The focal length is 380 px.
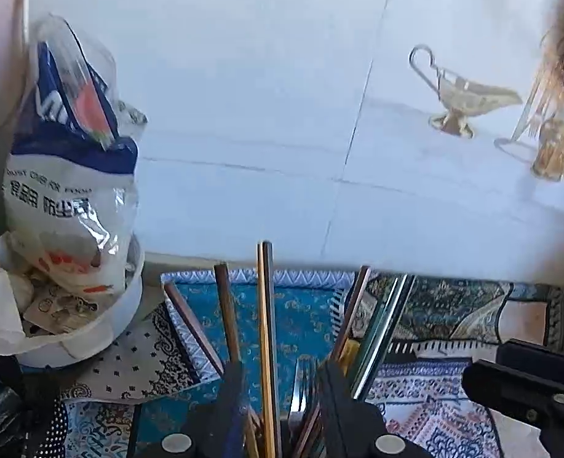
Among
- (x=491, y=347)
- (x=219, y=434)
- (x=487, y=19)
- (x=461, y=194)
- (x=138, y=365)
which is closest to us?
(x=219, y=434)

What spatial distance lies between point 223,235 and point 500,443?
1.352 feet

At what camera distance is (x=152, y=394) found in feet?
1.095

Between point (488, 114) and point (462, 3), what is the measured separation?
0.118 meters

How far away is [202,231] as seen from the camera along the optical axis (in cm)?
42.8

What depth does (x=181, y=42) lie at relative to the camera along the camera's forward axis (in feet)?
1.001

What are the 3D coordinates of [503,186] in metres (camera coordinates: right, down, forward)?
(0.256, -0.056, 0.385)

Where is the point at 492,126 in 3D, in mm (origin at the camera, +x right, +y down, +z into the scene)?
(219, -114, 344)

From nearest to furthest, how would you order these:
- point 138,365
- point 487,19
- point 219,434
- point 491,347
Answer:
point 219,434 < point 487,19 < point 138,365 < point 491,347

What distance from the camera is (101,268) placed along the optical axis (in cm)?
29.6

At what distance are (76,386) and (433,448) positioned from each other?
36.8 centimetres

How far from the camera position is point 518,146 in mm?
354

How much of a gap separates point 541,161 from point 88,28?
0.497 metres

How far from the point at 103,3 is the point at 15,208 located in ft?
0.662

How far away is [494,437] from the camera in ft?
1.113

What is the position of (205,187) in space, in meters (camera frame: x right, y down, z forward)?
(-0.081, -0.045, 0.396)

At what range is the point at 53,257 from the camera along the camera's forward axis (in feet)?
0.937

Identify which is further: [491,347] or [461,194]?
[491,347]

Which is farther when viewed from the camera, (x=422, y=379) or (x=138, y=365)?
(x=422, y=379)

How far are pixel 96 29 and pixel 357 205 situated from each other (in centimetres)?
32.6

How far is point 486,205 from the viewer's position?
401mm

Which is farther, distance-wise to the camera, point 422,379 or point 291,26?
point 422,379

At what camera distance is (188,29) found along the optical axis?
298mm
